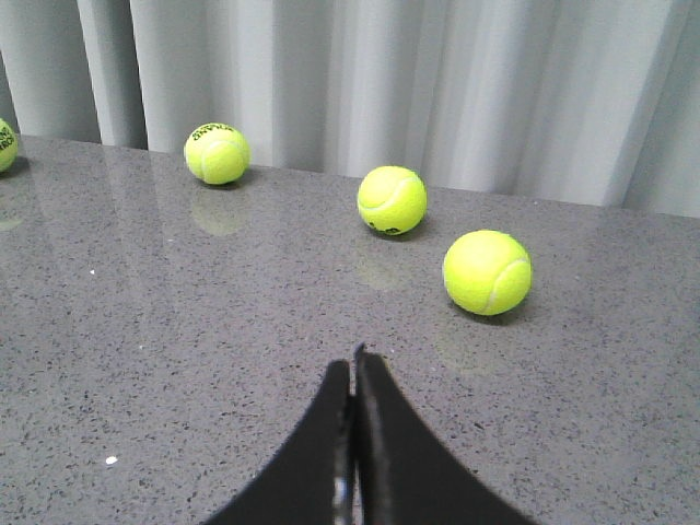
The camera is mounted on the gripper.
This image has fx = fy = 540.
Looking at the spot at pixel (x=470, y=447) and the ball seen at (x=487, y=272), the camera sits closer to the spot at pixel (x=470, y=447).
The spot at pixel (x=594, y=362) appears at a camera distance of 15 inches.
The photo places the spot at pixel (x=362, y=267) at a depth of 19 inches.
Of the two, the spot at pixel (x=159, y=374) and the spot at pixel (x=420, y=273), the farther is the spot at pixel (x=420, y=273).
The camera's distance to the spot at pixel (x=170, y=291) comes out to 17 inches.
